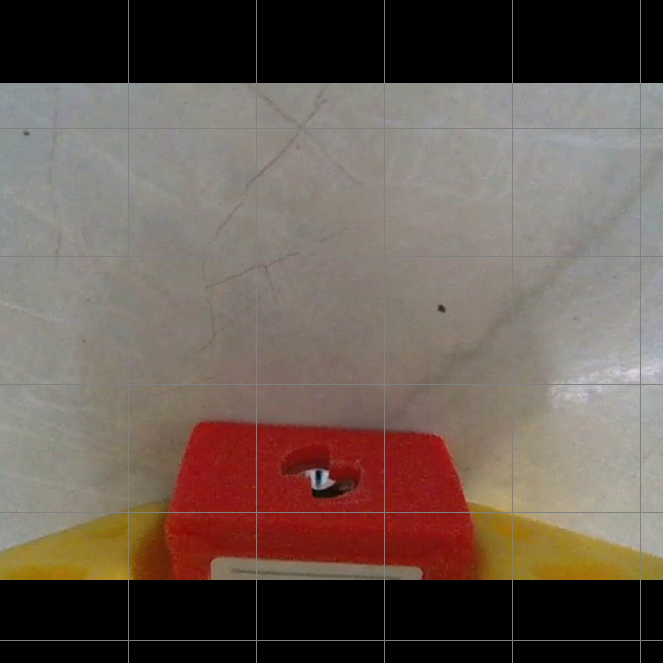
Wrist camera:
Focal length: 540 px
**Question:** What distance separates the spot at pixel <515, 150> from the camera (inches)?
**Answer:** 2.6

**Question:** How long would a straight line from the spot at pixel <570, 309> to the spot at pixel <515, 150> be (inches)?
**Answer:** 0.9

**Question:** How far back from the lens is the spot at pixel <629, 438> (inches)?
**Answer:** 3.4

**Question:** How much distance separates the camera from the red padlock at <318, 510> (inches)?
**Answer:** 2.6

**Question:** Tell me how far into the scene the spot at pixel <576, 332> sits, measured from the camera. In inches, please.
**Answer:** 3.1

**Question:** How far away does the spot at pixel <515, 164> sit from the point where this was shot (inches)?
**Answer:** 2.6

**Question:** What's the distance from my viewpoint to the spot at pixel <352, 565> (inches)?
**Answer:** 2.7

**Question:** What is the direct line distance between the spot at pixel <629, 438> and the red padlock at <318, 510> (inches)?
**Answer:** 2.1

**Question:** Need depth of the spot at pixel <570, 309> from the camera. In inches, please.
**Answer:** 3.0

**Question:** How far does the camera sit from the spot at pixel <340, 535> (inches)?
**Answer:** 2.6

